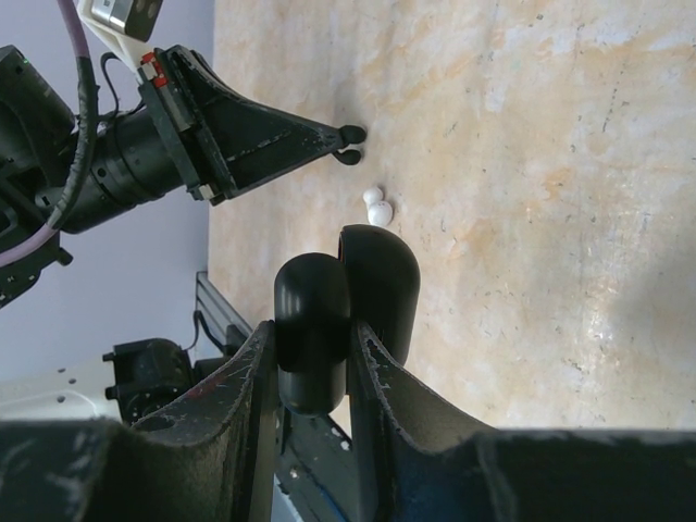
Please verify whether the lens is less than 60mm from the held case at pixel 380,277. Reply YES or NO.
NO.

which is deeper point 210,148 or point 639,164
Point 210,148, I'd say.

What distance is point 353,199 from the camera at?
I'd estimate 344mm.

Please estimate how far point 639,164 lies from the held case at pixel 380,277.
About 107mm.

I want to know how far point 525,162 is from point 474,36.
roughly 74mm

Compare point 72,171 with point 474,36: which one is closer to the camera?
Going with point 474,36.

